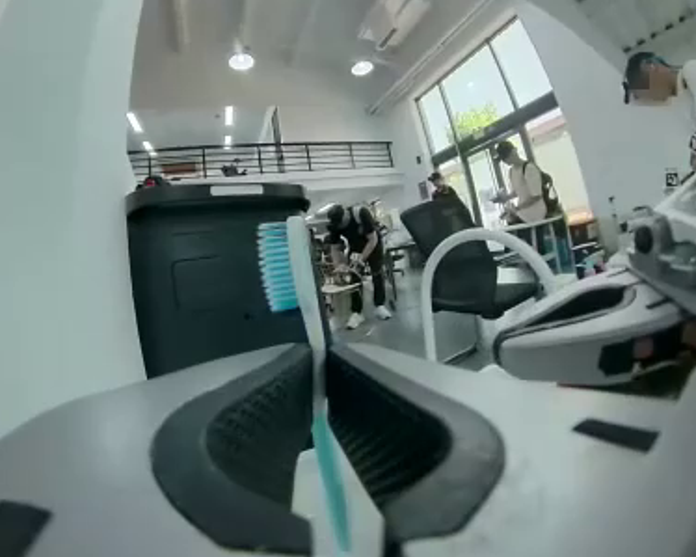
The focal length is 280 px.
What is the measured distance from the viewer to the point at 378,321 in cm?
325.3

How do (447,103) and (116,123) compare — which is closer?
(116,123)

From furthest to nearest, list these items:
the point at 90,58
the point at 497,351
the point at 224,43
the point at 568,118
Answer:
1. the point at 224,43
2. the point at 568,118
3. the point at 90,58
4. the point at 497,351

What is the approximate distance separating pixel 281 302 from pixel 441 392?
0.059 metres

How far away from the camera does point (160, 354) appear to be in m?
0.552

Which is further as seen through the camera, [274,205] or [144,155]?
[144,155]

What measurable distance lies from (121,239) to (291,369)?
52.5cm

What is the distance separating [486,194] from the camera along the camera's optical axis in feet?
17.702

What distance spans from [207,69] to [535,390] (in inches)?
272.37

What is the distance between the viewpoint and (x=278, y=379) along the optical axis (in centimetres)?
9.1

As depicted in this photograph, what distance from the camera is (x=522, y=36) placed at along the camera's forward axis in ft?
11.051

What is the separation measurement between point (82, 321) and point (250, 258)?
0.426 m

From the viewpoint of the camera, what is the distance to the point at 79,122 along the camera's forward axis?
231 millimetres

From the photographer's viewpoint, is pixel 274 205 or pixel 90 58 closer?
pixel 90 58

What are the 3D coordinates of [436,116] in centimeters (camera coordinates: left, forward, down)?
(-217.2, 571.0, -364.6)

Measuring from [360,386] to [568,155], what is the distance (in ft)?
17.886

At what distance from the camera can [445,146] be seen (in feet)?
19.048

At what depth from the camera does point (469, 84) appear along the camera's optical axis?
470.5 cm

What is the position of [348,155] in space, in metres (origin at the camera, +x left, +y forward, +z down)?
(-0.063, 6.125, -2.846)

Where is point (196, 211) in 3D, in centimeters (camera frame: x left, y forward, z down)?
(35.4, 58.4, -14.4)

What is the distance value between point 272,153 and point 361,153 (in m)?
2.197

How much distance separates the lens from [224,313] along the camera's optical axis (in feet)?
2.063

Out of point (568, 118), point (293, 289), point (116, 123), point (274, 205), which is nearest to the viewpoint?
point (293, 289)
